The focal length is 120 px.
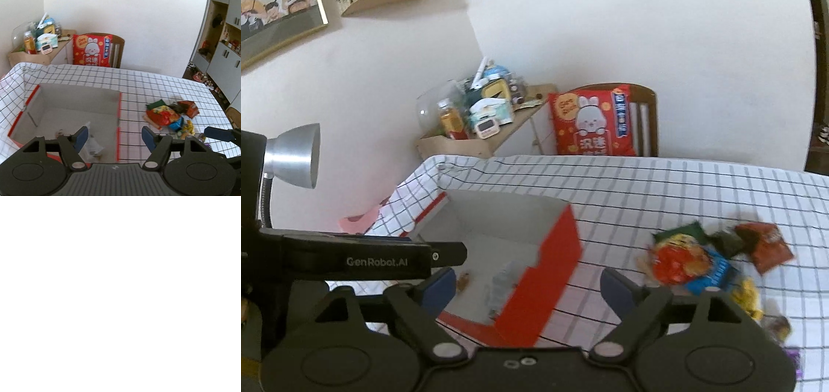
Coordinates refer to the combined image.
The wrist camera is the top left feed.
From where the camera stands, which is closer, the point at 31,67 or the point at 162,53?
the point at 31,67

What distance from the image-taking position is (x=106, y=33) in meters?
1.040

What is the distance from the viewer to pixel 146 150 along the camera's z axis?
0.347 metres

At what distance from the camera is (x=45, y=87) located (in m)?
0.352

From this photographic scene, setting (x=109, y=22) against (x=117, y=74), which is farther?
(x=109, y=22)

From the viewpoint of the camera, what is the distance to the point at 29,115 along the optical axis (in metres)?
0.294

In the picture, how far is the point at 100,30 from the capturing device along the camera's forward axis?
3.395 feet

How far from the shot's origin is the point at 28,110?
28.7 centimetres

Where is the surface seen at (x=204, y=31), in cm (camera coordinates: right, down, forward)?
(203.5, -157.1, 215.6)

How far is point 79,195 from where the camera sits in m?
0.038

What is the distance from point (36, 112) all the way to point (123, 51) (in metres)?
1.051

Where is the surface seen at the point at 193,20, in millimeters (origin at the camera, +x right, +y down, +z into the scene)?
(757, -789, 919)

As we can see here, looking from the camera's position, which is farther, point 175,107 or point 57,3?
point 57,3

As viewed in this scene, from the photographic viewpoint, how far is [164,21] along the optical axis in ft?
3.188

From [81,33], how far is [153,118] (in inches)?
41.52

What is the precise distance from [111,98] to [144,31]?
0.964 metres

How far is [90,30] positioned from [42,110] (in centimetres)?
94.7
